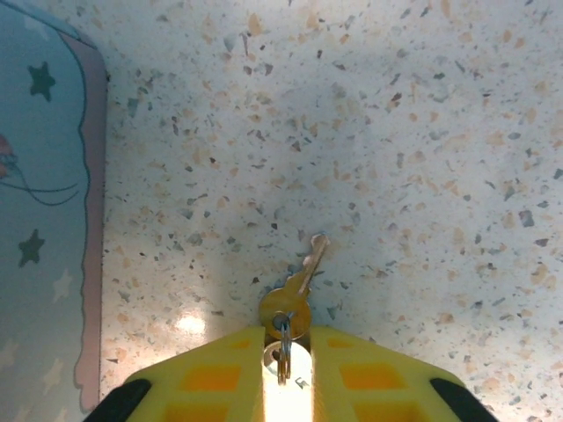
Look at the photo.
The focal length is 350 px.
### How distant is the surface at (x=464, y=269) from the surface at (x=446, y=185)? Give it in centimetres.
2.3 cm

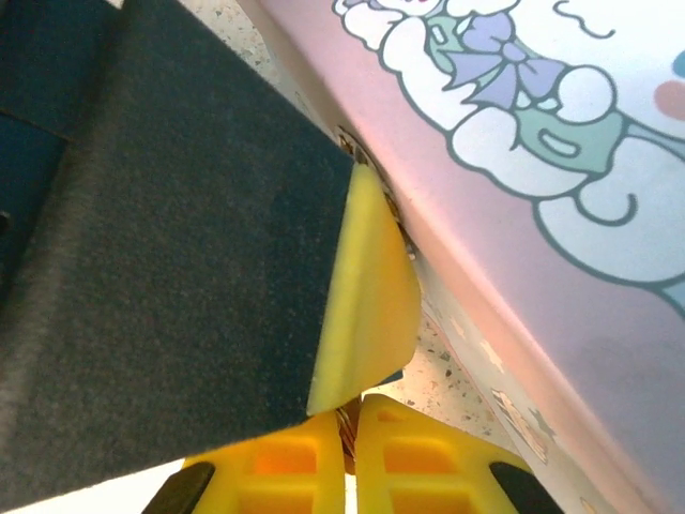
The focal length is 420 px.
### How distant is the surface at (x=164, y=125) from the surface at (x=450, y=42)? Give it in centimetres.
5.0 cm

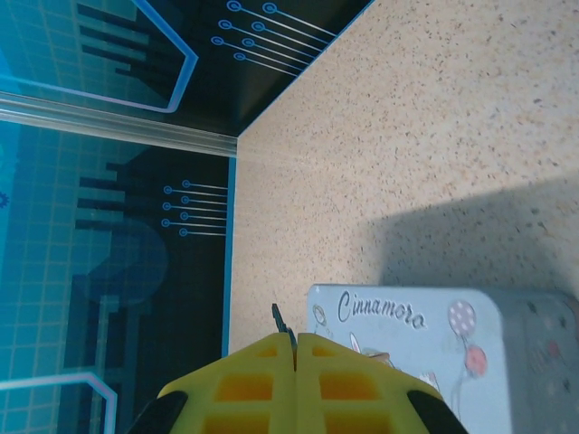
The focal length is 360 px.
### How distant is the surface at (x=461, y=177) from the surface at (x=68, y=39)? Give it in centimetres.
54.7 cm

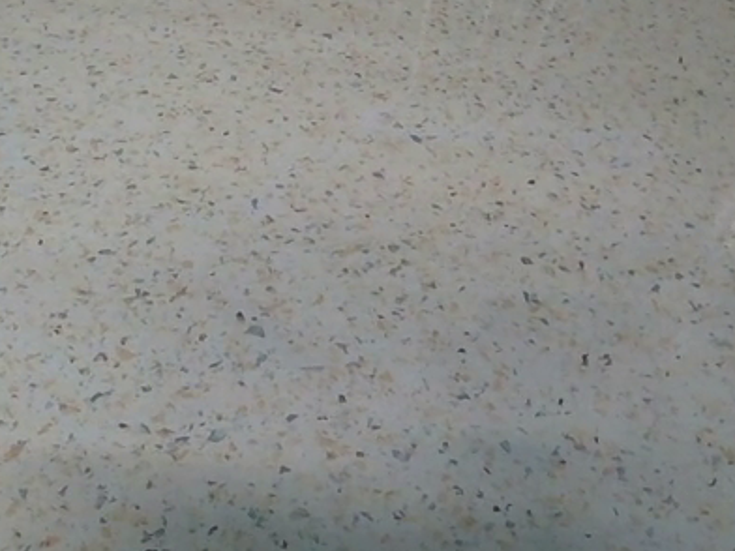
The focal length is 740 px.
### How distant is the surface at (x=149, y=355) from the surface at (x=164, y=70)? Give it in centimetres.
13.9 cm

